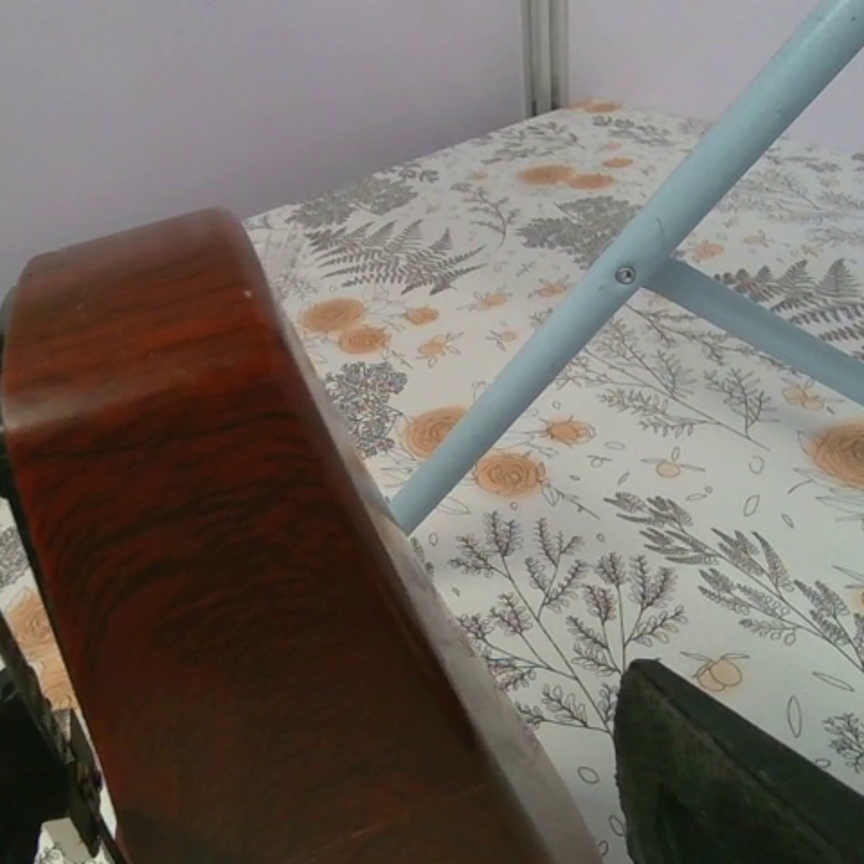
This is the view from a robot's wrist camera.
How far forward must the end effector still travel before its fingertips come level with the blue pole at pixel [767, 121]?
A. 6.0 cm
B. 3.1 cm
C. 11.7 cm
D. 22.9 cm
C. 11.7 cm
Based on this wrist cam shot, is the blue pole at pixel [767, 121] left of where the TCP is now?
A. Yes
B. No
B. No
